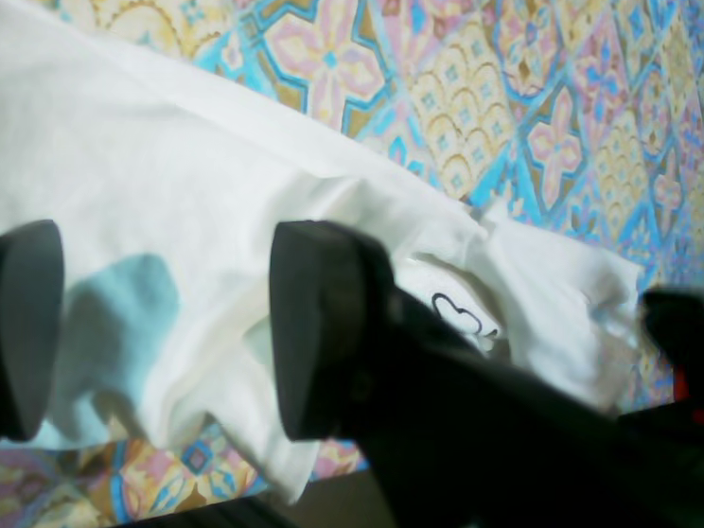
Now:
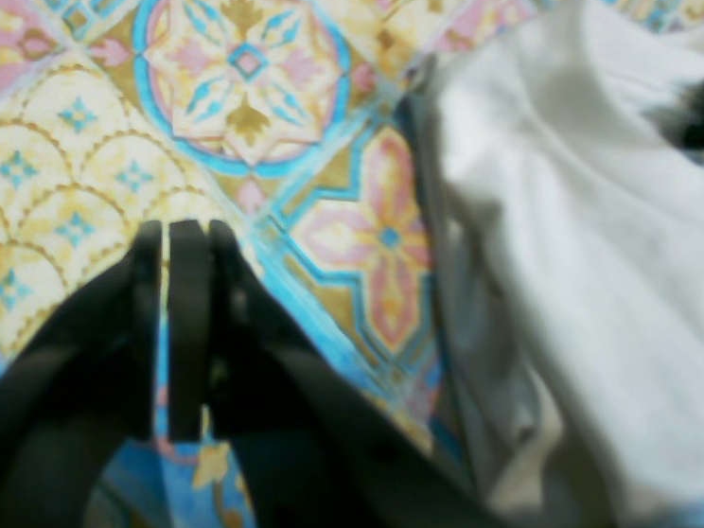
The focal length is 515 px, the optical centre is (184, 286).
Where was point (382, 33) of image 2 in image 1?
out of view
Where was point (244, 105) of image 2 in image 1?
out of view
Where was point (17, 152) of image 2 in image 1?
out of view
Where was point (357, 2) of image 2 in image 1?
out of view
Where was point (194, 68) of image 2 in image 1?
out of view
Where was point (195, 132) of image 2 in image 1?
out of view
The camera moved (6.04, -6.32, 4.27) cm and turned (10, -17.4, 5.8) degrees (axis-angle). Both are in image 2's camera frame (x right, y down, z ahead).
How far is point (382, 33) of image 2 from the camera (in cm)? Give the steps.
Match in image 1: out of view, so can't triangulate
Estimated depth ≈ 21.0 cm
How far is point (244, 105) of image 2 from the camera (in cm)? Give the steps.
Match in image 1: out of view, so can't triangulate
Estimated depth ≈ 19.1 cm
